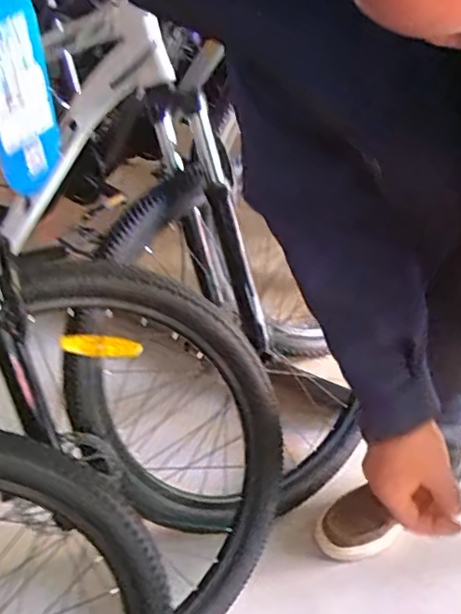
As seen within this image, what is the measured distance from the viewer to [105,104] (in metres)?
0.951

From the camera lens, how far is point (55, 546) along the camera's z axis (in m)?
0.821

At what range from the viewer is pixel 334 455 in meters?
1.169

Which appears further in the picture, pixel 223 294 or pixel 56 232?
pixel 56 232

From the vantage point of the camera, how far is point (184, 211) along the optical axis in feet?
3.065

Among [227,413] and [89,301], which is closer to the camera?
[89,301]

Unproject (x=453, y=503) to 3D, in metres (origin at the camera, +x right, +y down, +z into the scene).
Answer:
(0.217, 0.192, 0.615)

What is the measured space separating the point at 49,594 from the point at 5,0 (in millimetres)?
713

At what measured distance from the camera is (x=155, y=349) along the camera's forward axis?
89.5cm

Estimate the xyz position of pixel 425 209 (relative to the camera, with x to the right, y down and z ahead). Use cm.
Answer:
(17.2, -8.7, 54.0)

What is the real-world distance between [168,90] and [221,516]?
0.675 metres

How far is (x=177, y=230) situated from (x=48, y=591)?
56.3cm

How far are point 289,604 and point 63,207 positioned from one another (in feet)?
2.925

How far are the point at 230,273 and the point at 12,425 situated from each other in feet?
1.373

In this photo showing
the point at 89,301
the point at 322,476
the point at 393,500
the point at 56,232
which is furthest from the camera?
the point at 56,232

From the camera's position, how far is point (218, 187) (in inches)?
34.39

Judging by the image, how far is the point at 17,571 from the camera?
795mm

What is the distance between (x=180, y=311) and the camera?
0.857 meters

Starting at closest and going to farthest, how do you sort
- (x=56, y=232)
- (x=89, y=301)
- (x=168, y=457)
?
(x=89, y=301)
(x=168, y=457)
(x=56, y=232)

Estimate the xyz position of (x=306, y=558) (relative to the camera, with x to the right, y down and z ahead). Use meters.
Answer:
(0.128, 0.431, 1.071)

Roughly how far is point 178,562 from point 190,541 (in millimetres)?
37

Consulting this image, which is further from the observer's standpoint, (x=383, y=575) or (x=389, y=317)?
(x=383, y=575)

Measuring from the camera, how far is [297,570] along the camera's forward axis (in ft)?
3.478
